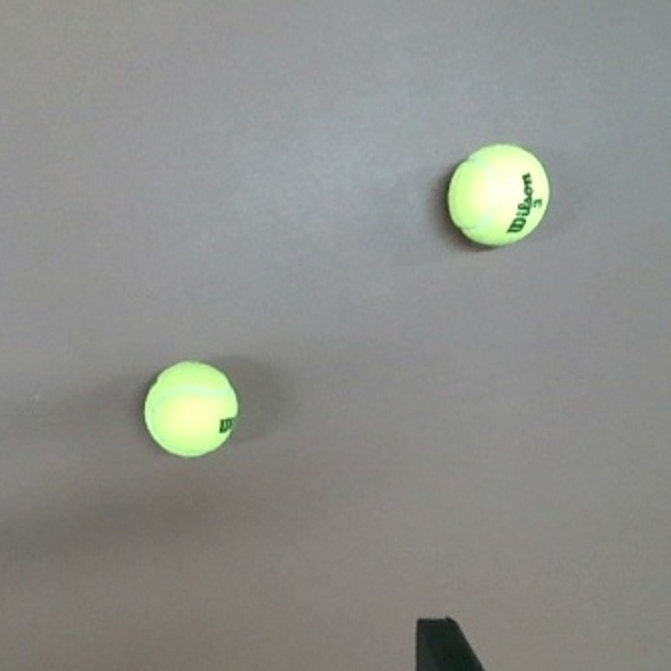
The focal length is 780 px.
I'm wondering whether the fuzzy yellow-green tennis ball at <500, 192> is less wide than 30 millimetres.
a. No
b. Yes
a
